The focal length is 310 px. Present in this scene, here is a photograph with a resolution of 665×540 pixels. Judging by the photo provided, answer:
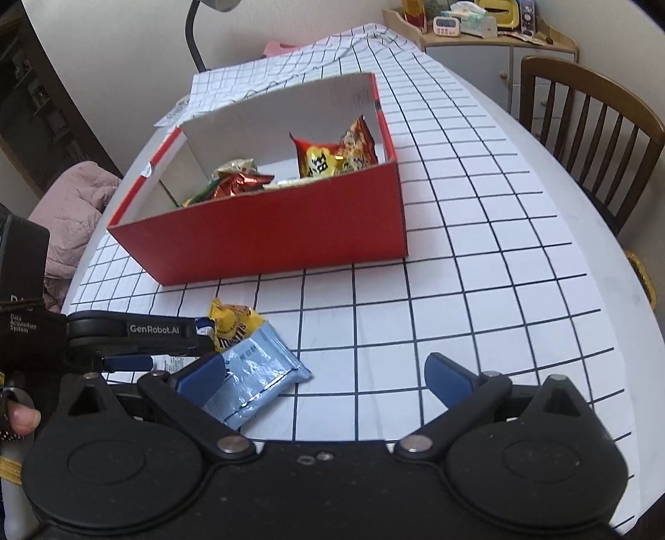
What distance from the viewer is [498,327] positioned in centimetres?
21.9

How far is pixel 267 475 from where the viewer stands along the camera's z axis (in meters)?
0.048

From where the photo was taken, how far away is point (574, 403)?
0.061 meters

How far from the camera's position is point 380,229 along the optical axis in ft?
0.798

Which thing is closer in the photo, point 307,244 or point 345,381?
point 345,381

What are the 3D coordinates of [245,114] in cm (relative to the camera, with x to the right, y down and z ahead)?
(-10.9, -22.4, 36.1)

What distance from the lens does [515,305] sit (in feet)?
0.738

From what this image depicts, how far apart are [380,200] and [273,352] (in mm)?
139

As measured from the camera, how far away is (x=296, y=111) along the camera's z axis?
0.357m

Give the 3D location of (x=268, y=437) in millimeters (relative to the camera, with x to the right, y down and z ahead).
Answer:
(-45, 120, 215)

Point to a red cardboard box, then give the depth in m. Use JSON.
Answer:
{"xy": [270, 224], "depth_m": 0.239}

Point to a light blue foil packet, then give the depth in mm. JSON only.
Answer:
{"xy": [258, 374], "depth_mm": 223}

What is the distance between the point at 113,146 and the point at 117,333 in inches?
53.05

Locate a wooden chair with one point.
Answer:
(600, 83)

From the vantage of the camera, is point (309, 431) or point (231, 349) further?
point (231, 349)

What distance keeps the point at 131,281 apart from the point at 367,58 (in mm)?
743

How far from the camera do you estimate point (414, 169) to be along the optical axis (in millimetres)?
347

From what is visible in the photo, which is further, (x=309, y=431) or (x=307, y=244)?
(x=307, y=244)

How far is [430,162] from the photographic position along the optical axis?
349mm

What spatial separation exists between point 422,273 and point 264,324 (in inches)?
5.58
